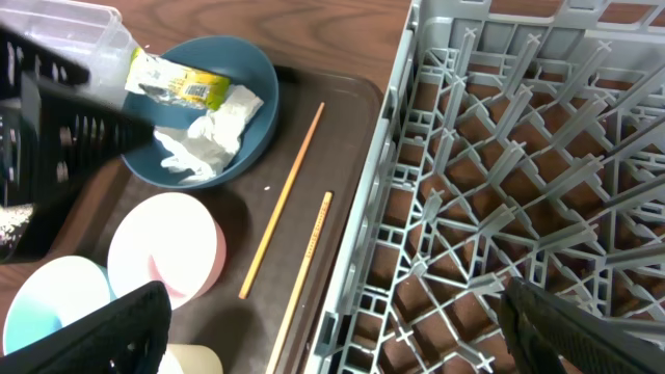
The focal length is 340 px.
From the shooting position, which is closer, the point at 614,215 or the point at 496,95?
the point at 614,215

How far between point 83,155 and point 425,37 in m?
0.342

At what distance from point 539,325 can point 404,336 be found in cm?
24.0

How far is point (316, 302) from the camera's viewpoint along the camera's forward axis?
1.087 ft

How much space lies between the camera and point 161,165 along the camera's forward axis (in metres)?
0.391

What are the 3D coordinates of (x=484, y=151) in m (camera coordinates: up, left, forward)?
(0.036, -0.162, 0.351)

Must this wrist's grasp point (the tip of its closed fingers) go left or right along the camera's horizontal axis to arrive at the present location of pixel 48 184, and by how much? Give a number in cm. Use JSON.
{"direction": "left", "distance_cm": 15.1}

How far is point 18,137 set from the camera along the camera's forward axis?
164mm

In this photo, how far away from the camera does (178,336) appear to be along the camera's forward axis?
1.146ft

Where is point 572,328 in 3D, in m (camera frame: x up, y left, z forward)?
(-0.030, -0.050, 0.069)

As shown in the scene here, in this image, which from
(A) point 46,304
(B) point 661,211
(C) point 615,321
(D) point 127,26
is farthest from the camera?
(D) point 127,26

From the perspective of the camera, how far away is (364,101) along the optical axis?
402 millimetres

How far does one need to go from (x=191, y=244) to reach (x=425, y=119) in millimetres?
296

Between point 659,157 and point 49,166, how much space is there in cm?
47.3

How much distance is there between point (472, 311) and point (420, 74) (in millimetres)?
256

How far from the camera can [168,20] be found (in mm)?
521

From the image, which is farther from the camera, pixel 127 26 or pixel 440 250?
pixel 127 26

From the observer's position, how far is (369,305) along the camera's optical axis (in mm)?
318

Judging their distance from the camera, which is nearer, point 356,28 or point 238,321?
point 238,321

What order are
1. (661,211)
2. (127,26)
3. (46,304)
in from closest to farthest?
(661,211), (46,304), (127,26)

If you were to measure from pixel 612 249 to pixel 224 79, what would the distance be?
0.433m

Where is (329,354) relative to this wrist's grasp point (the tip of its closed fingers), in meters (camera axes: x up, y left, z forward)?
(-0.091, -0.001, 0.155)

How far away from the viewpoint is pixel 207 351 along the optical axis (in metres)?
0.329

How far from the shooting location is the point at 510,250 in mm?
311

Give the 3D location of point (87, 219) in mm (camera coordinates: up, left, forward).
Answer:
(-43, 303, 419)

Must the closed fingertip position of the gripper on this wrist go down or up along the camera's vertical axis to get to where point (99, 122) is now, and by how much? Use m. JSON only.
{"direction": "up", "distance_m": 0.072}

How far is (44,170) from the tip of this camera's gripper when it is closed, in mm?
175
